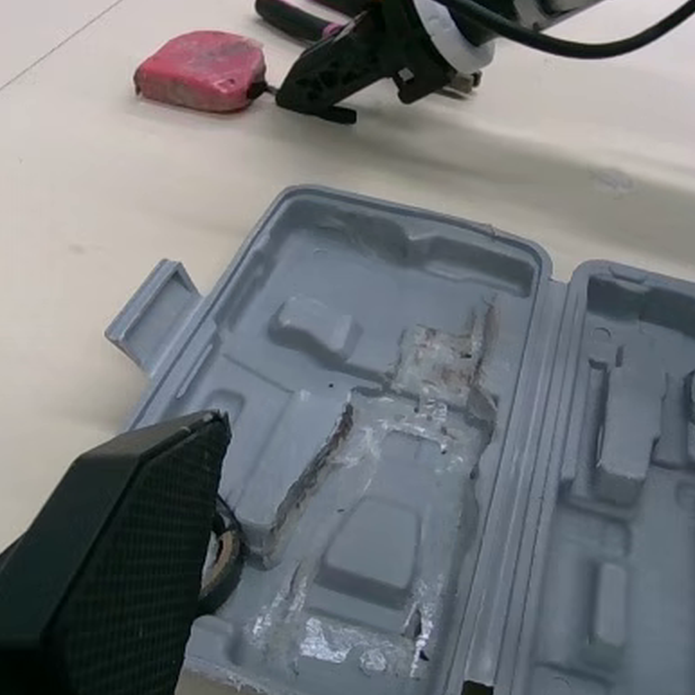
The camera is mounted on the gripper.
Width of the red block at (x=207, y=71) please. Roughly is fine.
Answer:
6 cm
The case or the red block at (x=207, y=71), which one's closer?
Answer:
the case
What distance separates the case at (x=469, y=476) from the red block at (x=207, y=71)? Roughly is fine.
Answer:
27 cm
